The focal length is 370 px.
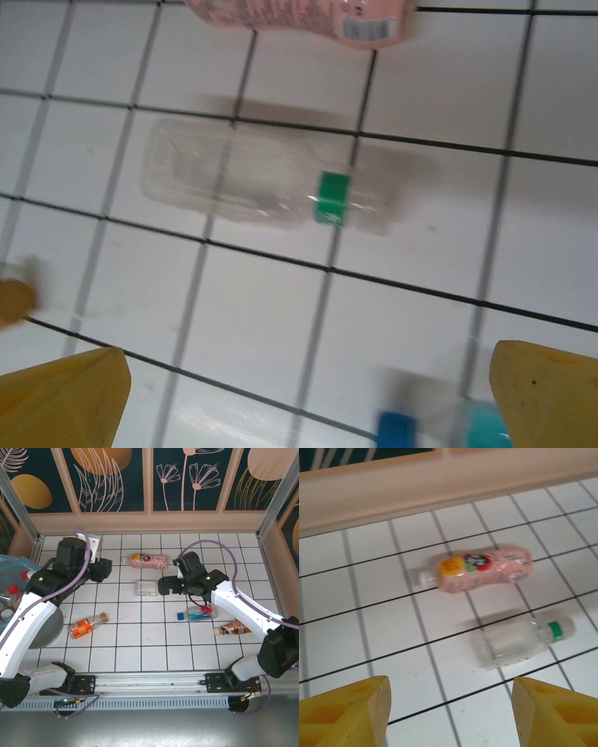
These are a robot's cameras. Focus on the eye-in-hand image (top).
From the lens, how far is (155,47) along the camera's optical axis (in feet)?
1.060

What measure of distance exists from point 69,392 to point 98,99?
1.078 ft

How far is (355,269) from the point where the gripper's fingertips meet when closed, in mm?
167

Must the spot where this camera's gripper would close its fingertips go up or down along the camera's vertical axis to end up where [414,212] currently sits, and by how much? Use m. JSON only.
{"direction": "up", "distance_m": 0.045}

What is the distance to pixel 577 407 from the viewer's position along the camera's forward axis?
6.4 cm

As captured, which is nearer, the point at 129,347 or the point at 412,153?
the point at 412,153

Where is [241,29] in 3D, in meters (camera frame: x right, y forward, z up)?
(-0.047, 0.303, 0.164)

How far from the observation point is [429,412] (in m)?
0.233

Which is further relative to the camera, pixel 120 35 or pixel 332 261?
pixel 120 35

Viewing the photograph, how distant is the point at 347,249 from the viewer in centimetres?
25.9

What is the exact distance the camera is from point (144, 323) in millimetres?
291

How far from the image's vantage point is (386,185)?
0.258 metres

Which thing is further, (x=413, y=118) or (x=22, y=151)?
(x=22, y=151)

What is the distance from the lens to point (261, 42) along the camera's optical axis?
297mm

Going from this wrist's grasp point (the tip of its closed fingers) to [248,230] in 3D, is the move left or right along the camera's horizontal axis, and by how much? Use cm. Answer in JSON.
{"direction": "left", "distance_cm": 4.0}

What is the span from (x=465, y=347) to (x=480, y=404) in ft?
0.114

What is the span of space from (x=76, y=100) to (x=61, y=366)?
0.336m

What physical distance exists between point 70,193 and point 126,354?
0.151 m

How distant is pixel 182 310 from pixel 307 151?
0.505 ft

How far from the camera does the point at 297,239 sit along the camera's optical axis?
269 mm

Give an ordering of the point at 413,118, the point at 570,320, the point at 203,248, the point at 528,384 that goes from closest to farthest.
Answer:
1. the point at 528,384
2. the point at 570,320
3. the point at 413,118
4. the point at 203,248

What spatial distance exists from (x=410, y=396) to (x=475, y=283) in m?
0.084

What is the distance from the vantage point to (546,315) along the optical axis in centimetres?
22.4

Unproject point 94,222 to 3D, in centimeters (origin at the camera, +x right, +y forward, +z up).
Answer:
(-17.5, 31.5, 0.5)

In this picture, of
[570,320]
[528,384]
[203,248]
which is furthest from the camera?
[203,248]

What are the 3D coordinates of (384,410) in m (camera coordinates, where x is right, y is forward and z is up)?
(0.056, 0.239, -0.120)

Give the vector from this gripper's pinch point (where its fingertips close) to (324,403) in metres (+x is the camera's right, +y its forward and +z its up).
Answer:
(0.016, 0.156, -0.085)
